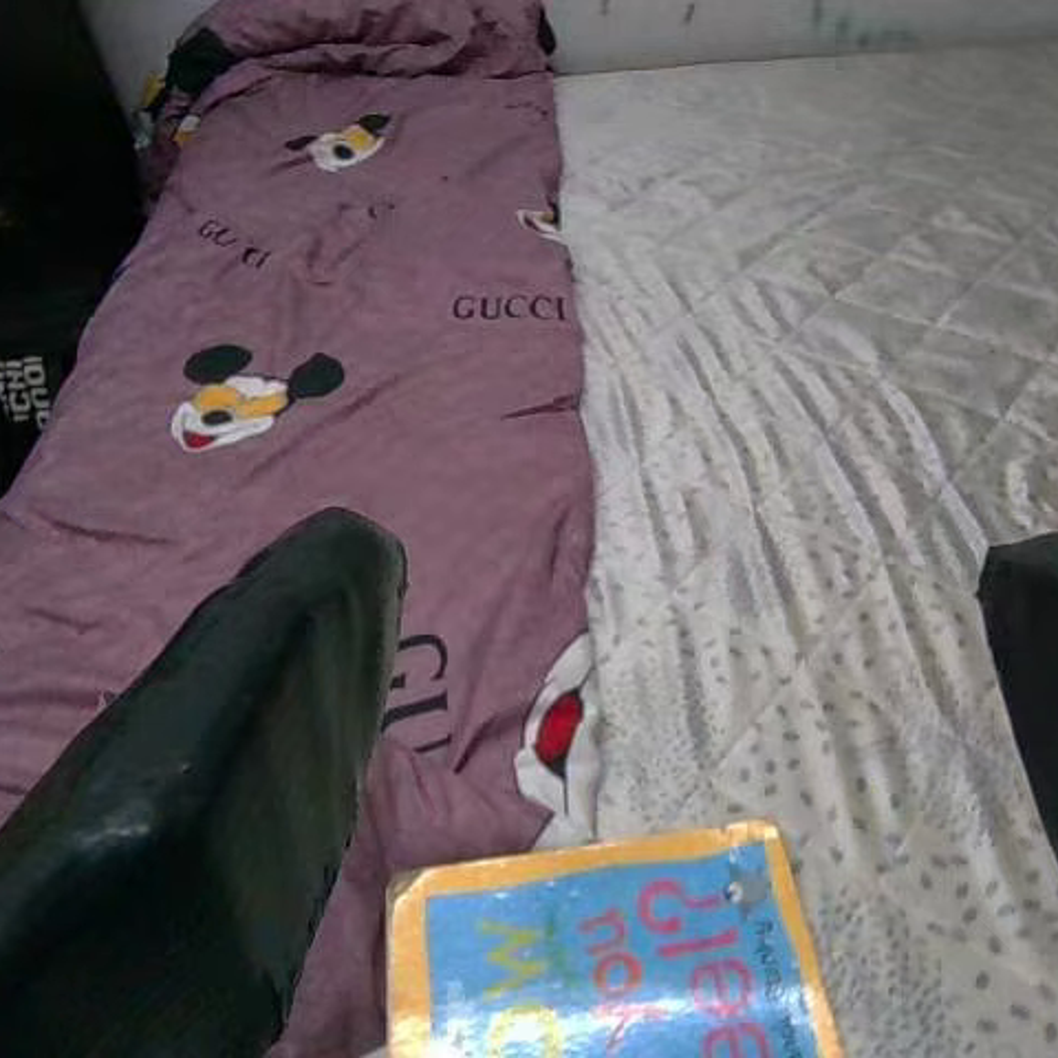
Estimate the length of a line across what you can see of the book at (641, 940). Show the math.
True span ≈ 18.5 cm
Endpoints: (389, 940), (810, 940)
Span in pixels = 810 − 389 = 421 px
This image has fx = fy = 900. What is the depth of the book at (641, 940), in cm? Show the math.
Distance from the camera = focal length × true span ÷ span in pixels = 900 × 18.5 ÷ 421 = 39.5 cm
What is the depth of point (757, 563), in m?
0.574
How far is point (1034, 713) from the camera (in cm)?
9.2
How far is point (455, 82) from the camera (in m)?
1.114
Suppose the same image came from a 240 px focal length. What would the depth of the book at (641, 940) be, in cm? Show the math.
Distance from the camera = focal length × true span ÷ span in pixels = 240 × 18.5 ÷ 421 = 10.5 cm
